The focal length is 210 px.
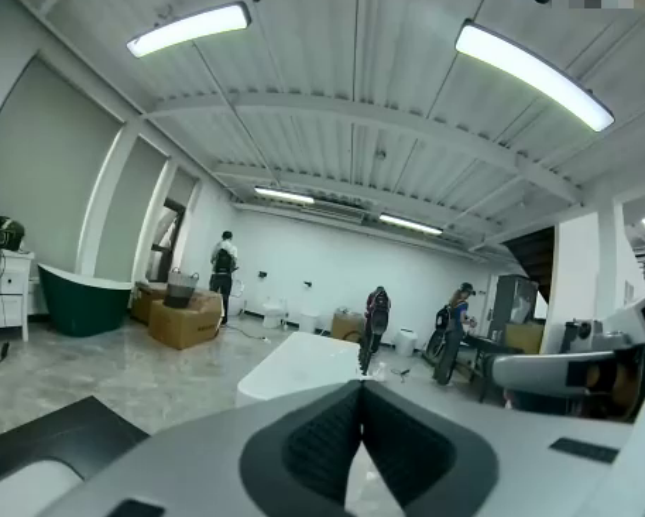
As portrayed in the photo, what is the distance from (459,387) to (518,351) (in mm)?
1051

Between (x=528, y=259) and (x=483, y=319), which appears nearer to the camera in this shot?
(x=528, y=259)

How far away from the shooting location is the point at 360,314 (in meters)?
4.45

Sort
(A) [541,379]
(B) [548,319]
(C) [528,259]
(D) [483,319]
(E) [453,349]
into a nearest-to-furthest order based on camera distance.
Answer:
(A) [541,379], (B) [548,319], (E) [453,349], (C) [528,259], (D) [483,319]

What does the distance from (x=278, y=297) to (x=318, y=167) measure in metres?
3.01

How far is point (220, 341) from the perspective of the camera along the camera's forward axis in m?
2.92

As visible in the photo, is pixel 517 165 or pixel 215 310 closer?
pixel 517 165

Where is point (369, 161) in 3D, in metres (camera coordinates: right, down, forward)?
(0.622, -1.373, 2.827)

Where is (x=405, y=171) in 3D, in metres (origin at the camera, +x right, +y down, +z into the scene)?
(1.130, -1.240, 2.737)

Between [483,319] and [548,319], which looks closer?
[548,319]

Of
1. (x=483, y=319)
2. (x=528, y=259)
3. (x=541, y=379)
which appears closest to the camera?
(x=541, y=379)

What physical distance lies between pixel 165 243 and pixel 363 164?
3.89 meters

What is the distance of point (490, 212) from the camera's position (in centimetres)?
284.6

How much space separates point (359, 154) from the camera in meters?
2.73

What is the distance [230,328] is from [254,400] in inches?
123.78

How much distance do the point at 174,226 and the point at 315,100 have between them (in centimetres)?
360.2

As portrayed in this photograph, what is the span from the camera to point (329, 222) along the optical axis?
4711 millimetres

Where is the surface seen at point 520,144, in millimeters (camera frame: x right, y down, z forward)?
(1887, -1194, 1446)

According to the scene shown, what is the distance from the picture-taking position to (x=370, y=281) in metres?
4.67

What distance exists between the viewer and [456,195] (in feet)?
9.24

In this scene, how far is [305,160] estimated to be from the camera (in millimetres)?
3259

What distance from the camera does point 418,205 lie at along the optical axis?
10.938ft

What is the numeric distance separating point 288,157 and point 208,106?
56.70 inches
